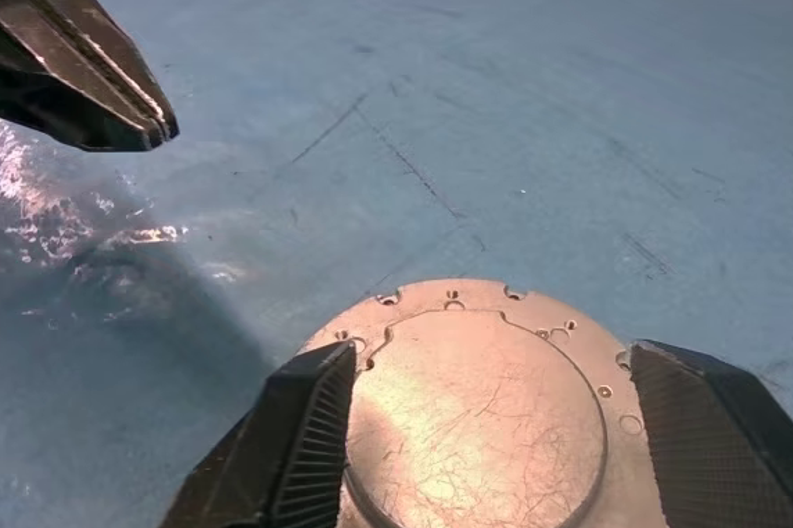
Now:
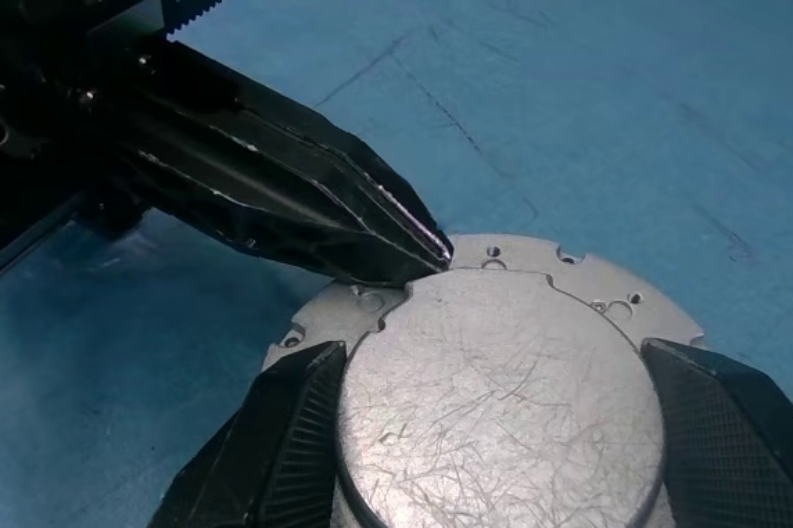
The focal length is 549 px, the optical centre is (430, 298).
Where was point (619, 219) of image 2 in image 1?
[554, 248]
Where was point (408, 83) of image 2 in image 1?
[371, 136]
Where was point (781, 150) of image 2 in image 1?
[696, 177]
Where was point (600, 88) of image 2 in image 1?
[540, 129]
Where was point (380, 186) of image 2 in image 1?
moved
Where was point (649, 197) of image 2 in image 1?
[581, 227]
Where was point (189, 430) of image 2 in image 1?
hidden
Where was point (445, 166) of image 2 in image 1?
[405, 211]
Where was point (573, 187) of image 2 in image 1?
[515, 222]
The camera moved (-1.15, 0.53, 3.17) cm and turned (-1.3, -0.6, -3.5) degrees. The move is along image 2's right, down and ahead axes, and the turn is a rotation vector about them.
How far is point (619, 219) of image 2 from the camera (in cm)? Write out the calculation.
In image 1: (554, 248)
Lens distortion: small
Corrected for the turn = (554, 248) rotated by (1.3, 0.6, 3.5) degrees = (564, 243)
Disparity in x = 564 - 619 = -55 px
Pixels from centre = 564 - 430 = 134 px
Depth = (focal length × move right - pixels from centre × move ahead) / disparity = (549 × (-1.15) - 134 × 3.17) / (-55) = (-631.35 - 424.78) / (-55) = -1056.13 / (-55) = 19.2 cm
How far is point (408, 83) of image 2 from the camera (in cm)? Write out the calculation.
In image 1: (371, 136)
Lens distortion: small
Corrected for the turn = (371, 136) rotated by (1.3, 0.6, 3.5) degrees = (387, 119)
Disparity in y = 119 - 83 = 36 px
Pixels from centre = 119 - 298 = -179 px
Depth = (focal length × move down - pixels from centre × move ahead) / disparity = (549 × 0.53 - (-179) × 3.17) / 36 = (290.97 - (-567.43)) / 36 = 858.4 / 36 = 23.8 cm
